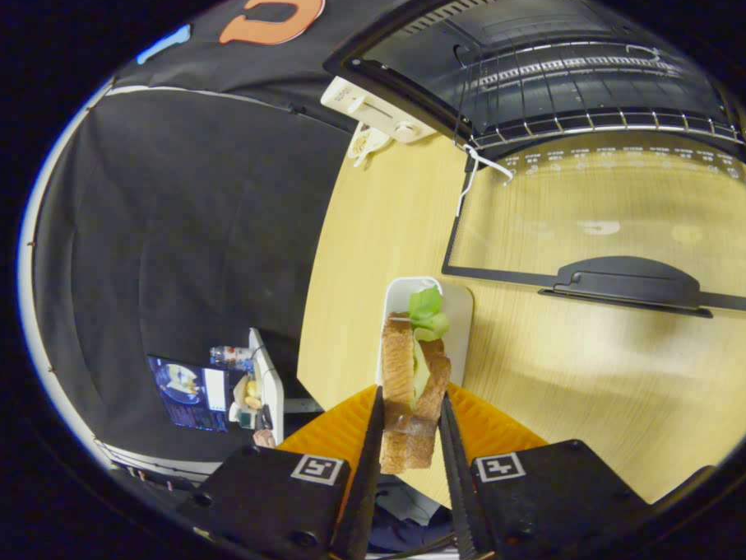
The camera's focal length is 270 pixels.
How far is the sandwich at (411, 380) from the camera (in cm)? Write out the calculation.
Physical size ≈ 3.2 cm
Edges: (381, 380), (448, 380)
Size in pixels = 448 - 381 = 67 px
Depth = focal length · physical size / size in pixels = 270 · 3.2 / 67 = 12.9 cm
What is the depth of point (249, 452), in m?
0.06
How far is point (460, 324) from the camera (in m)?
0.21
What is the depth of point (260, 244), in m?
0.86
